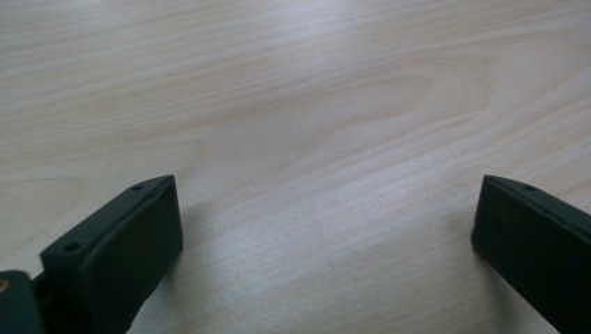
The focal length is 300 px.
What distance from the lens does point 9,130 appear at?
117 mm

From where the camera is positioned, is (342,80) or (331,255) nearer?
(331,255)

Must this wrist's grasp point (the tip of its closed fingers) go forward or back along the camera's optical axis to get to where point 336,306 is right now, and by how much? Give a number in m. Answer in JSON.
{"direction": "back", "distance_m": 0.024}

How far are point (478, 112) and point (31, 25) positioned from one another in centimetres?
20.5

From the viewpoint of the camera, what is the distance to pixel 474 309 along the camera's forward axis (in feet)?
0.294

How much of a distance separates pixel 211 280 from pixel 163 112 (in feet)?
0.226

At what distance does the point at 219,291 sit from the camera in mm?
92

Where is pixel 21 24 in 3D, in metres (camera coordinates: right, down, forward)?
(-0.130, -0.068, 0.143)

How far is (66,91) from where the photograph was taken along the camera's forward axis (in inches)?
4.94

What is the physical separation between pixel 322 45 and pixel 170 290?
0.378 feet

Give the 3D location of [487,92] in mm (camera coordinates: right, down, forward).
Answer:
(80, -31, 126)

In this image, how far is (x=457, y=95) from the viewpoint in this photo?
0.125 m

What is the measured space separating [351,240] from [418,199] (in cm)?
2.8

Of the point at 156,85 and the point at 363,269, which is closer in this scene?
the point at 363,269

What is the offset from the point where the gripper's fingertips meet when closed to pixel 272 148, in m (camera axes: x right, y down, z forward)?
(-0.018, -0.015, 0.000)

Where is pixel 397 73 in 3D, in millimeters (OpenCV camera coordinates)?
(44, -41, 130)

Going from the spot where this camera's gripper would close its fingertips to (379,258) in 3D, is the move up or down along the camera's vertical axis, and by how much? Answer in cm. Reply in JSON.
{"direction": "down", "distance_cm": 2.2}

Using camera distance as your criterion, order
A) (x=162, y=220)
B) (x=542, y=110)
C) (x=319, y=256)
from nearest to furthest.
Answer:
(x=162, y=220) → (x=319, y=256) → (x=542, y=110)

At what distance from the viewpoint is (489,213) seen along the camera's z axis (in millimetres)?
80

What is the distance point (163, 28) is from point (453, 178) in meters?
0.142

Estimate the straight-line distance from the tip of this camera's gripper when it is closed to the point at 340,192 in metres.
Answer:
0.010

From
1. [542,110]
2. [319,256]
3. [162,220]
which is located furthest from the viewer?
[542,110]

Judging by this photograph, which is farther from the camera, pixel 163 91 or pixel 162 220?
pixel 163 91

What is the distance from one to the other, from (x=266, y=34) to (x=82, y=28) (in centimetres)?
8.8

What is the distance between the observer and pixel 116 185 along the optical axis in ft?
0.351

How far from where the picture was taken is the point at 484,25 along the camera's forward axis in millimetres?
143

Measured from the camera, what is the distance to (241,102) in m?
0.123
